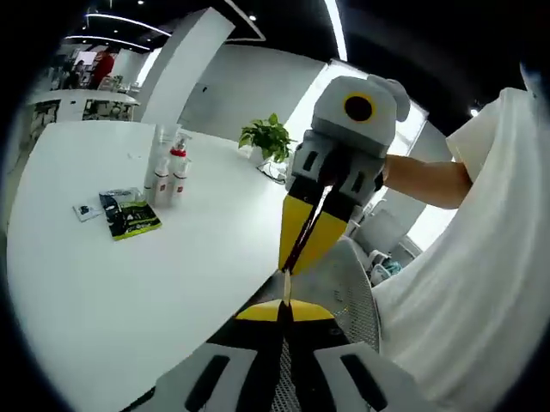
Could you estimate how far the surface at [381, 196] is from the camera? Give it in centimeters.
Close to 226 cm.
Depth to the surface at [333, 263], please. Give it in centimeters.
Somewhere near 30 cm.
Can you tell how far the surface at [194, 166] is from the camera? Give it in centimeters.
Close to 64 cm.
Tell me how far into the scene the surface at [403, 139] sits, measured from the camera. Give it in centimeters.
Roughly 203 cm.
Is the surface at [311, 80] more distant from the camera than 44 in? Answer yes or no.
yes
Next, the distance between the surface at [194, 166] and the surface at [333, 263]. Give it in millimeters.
It comes to 628 mm.
